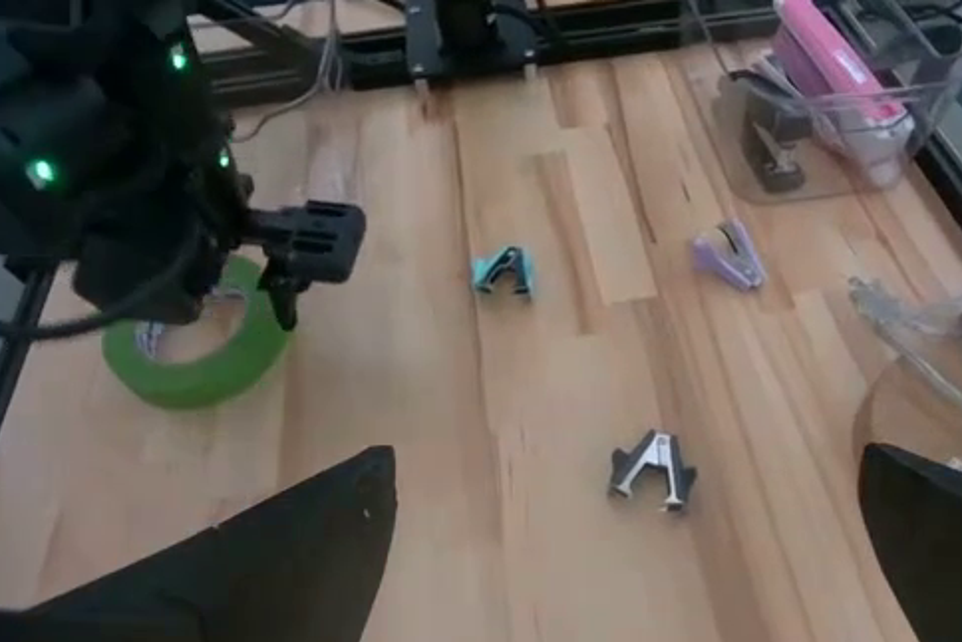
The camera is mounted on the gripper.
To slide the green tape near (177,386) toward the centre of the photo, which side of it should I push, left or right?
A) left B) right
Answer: A
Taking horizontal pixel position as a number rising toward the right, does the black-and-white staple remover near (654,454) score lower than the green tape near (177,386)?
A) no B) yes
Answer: A
